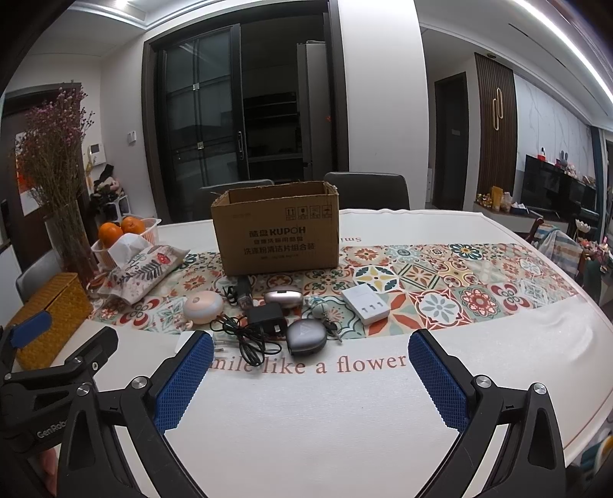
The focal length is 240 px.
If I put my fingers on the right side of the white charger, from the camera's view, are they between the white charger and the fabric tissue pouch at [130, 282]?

No

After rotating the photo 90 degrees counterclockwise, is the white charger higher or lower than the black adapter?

Higher

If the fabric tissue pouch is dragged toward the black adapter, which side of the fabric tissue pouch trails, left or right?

Left

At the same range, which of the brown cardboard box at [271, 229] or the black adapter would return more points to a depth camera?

The brown cardboard box

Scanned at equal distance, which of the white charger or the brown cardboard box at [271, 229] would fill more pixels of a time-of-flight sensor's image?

The brown cardboard box

